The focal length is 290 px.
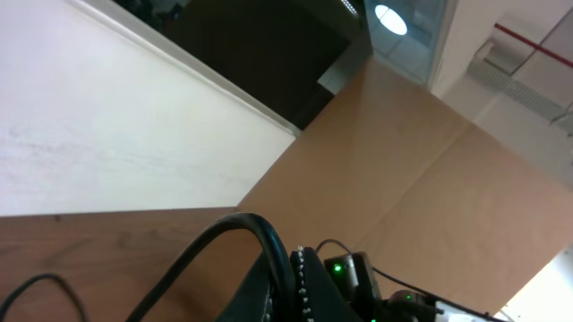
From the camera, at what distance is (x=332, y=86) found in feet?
3.692

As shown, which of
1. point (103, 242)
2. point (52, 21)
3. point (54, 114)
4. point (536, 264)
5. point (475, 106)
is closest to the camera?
point (52, 21)

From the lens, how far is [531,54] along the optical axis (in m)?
2.675

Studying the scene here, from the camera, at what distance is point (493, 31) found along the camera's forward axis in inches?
108.13

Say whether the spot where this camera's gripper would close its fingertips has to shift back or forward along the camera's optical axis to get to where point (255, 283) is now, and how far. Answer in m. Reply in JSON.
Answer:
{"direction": "back", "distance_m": 0.027}

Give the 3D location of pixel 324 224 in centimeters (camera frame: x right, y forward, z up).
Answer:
(12.7, 102.3, -22.1)

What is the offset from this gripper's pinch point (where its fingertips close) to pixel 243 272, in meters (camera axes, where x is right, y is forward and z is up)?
(-0.127, 0.728, -0.282)

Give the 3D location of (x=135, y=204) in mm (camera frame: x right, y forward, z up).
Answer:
(-363, 688, -103)

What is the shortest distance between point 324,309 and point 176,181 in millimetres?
751

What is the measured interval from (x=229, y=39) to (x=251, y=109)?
0.866 feet

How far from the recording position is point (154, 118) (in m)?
0.559

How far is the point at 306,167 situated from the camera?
1076 mm

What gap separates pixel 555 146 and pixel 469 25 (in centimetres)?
196.8

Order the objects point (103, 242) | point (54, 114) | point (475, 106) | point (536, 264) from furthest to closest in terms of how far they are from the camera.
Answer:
point (475, 106) > point (536, 264) > point (103, 242) > point (54, 114)

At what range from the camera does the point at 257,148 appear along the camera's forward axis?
3.126 feet

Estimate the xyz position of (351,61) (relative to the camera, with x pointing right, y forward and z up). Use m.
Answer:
(0.245, 1.125, 0.388)

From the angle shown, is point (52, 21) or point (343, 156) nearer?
point (52, 21)

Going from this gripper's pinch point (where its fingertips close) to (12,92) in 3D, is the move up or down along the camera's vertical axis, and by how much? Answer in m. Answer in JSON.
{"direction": "up", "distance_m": 0.121}

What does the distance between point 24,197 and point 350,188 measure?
0.845m

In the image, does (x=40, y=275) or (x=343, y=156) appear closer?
(x=40, y=275)

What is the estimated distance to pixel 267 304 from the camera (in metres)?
0.064

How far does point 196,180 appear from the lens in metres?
0.812

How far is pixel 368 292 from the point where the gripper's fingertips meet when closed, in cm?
39.1

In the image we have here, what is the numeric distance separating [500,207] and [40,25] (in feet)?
3.656

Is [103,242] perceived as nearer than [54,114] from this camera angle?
No

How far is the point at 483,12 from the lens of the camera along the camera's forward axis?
1971 millimetres

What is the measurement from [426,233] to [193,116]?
777 mm
